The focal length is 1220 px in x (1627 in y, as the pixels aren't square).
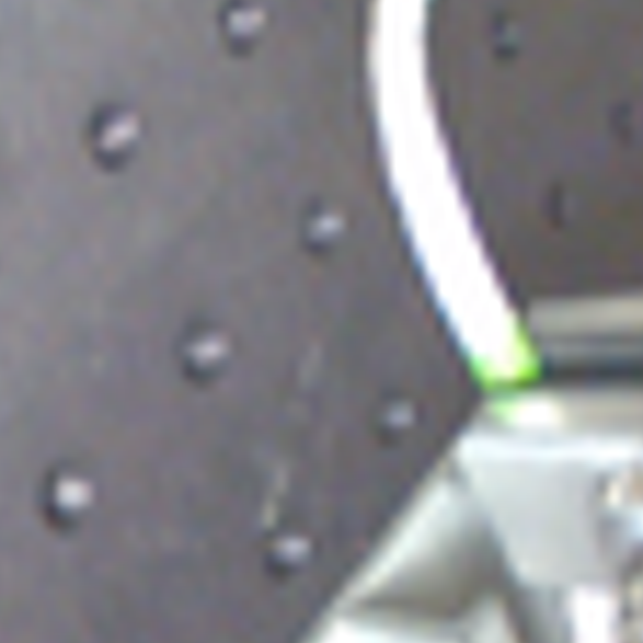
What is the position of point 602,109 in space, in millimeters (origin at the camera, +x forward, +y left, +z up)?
(213, -50, 29)

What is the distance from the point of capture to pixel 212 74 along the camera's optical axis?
159 millimetres

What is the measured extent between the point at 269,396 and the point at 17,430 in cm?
3.7

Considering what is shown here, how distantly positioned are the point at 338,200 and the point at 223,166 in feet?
0.07

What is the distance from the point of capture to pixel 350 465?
171 millimetres

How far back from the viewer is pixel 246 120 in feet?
0.53

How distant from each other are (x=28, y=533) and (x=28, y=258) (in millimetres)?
24

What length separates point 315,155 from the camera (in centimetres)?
17.0

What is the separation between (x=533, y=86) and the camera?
0.20m

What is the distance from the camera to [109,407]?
14.7 cm

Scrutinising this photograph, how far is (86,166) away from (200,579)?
42 millimetres

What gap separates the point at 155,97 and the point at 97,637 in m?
0.05

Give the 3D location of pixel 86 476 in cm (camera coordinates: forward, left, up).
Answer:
(14.5, 2.8, -1.4)

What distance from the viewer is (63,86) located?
5.70 inches

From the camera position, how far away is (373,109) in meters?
0.18

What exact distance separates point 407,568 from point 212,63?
0.06 m

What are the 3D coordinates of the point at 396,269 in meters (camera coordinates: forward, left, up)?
(0.179, -0.011, 0.006)

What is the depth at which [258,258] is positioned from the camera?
0.16m
